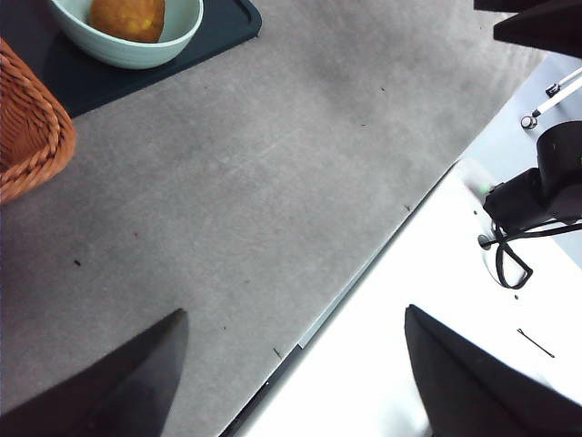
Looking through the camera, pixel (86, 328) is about 27.2 centimeters away.
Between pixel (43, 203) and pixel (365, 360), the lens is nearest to pixel (43, 203).
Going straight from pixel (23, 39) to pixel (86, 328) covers 23.5 centimeters.
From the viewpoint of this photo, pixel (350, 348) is 35.3 centimeters away.
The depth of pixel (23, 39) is 32.8 centimeters.
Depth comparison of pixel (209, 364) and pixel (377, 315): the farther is pixel (377, 315).
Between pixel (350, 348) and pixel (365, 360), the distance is 1.7 centimeters.
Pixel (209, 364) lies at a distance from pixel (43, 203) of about 16.2 centimeters.
